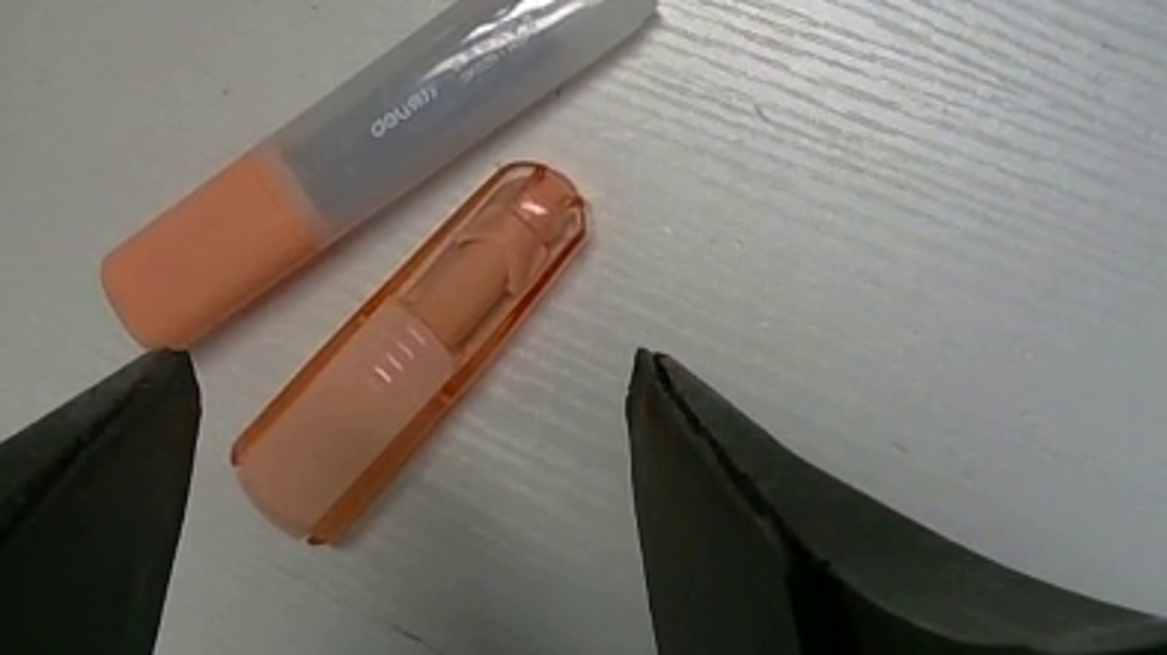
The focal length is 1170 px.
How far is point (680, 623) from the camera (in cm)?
11.9
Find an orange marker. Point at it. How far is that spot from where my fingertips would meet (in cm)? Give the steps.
Where the fingertips would meet: pixel (409, 380), depth ≈ 14.9 cm
Orange marker: pixel (394, 367), depth ≈ 21.5 cm
Forward = object depth − fingertip depth = 21.5 − 14.9 = 6.6 cm
Right of the fingertips ≈ -0.6 cm
Down from the fingertips ≈ 0.5 cm
Distance = √(forward² + right² + down²) = √(6.6² + (-0.6)² + 0.5²) = 6.6 cm
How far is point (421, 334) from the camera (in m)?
0.214
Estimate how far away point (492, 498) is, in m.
0.223
